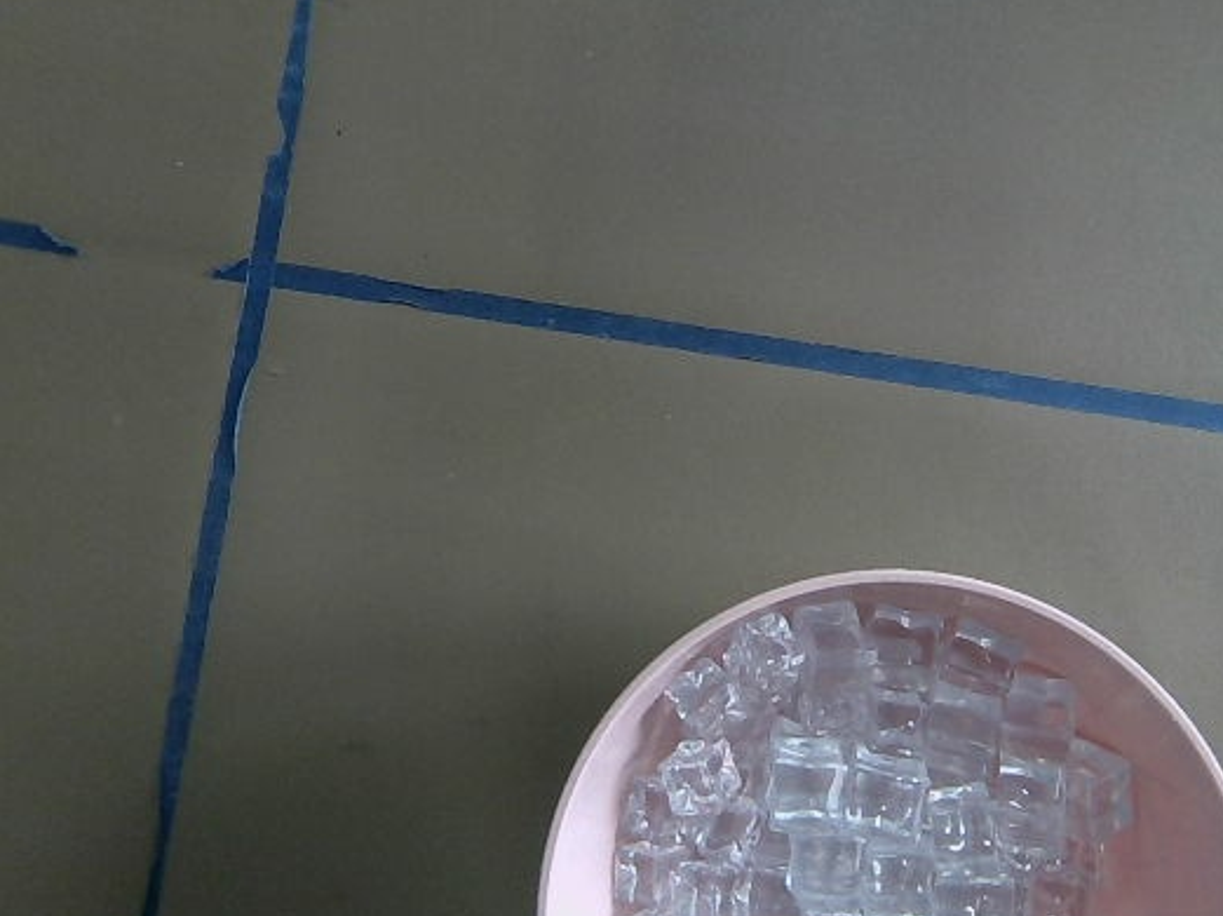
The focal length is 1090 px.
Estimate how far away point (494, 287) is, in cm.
41.3
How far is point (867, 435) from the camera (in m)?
0.403
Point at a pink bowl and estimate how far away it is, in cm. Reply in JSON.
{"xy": [1186, 891], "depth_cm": 32.5}
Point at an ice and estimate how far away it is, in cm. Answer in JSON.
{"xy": [888, 785], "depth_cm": 34.6}
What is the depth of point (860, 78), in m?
0.408
